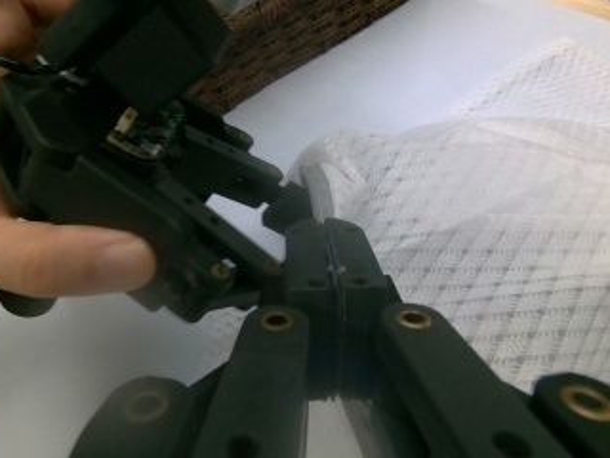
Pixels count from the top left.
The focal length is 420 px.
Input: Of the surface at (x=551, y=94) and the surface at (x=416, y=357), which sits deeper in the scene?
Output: surface at (x=551, y=94)
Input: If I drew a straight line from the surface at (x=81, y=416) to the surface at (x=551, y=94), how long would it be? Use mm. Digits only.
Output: 355
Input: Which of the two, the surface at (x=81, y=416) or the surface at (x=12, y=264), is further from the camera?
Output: surface at (x=81, y=416)
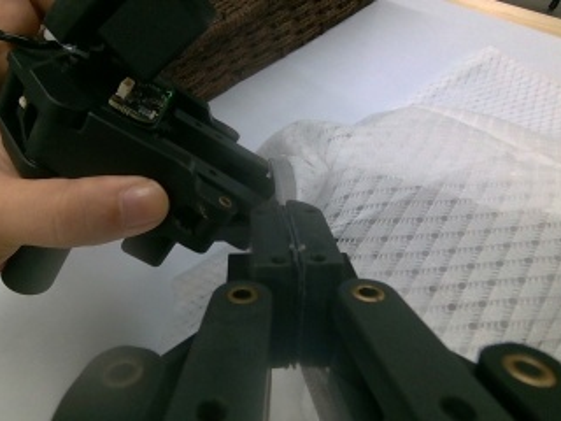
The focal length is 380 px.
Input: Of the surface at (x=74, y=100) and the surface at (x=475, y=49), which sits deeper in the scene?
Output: surface at (x=475, y=49)
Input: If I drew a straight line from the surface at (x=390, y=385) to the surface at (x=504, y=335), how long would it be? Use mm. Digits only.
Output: 168
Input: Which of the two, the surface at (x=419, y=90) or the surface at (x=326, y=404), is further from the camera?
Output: surface at (x=419, y=90)
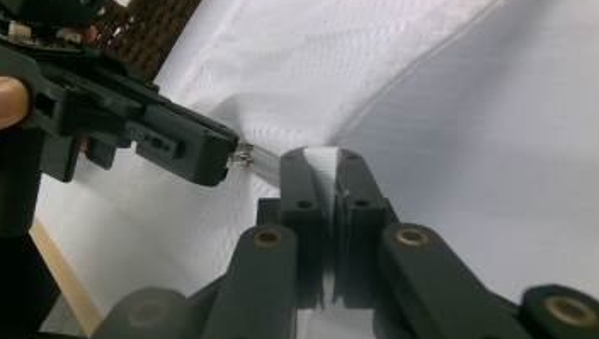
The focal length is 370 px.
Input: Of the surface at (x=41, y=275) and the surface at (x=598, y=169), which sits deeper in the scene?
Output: surface at (x=41, y=275)
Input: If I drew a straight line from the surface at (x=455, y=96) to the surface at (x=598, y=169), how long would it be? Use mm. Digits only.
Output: 64
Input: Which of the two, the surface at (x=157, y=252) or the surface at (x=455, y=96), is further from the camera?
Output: surface at (x=157, y=252)
